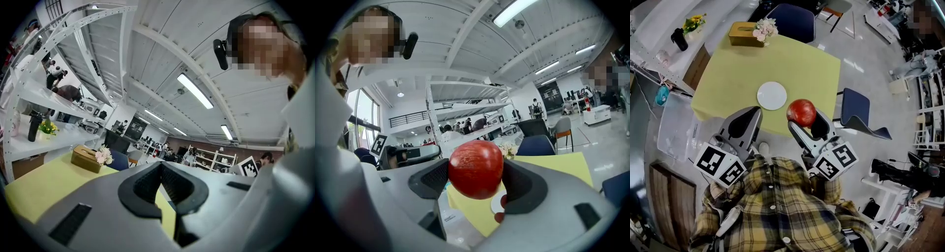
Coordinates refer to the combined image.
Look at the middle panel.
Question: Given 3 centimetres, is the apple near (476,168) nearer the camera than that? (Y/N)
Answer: N

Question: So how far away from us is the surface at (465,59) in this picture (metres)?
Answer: Around 1.662 metres

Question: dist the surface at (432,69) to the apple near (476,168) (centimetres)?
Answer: Around 204.1 centimetres

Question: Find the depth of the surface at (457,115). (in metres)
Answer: Around 1.405 metres

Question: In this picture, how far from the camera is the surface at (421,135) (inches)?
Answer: Around 271.5 inches

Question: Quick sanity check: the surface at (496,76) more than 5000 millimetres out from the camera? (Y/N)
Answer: N

